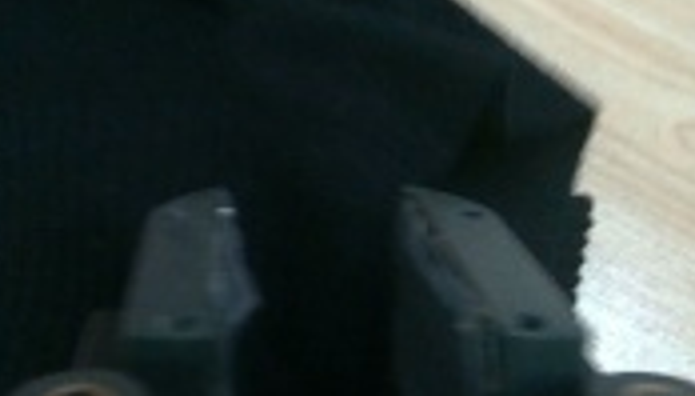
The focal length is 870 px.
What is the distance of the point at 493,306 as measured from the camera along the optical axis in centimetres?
8.2

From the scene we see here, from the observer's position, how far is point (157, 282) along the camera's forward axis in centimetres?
8.5

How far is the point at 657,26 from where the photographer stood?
19.5 centimetres

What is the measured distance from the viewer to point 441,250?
0.314 ft

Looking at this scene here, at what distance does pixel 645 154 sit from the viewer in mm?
189

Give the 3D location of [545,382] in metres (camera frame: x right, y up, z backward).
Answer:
(0.017, -0.016, -0.078)

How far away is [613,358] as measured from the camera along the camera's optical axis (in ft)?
0.590

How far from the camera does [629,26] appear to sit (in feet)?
0.636

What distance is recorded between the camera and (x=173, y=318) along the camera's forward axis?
0.079m

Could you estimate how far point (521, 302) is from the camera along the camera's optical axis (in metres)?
0.084
